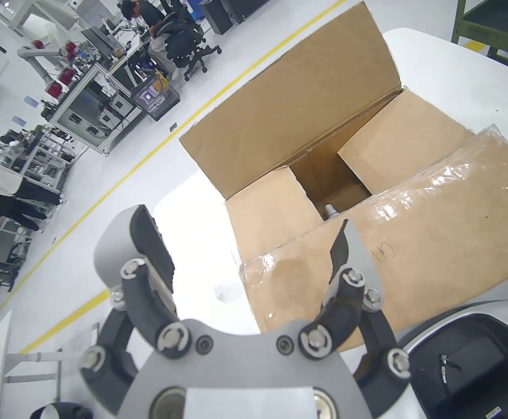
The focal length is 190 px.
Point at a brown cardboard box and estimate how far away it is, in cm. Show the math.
Position in the image: (434, 235)
Edge pixels: (364, 200), (429, 317)
Apparent span = √((429 − 364)² + (317 − 200)²) = 134 px
Actual span ≈ 12.4 cm
Depth = focal length × actual span ÷ apparent span = 190 × 12.4 ÷ 134 = 17.6 cm
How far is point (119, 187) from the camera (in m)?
2.380
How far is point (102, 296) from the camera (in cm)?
169.2
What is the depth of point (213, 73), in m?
2.369
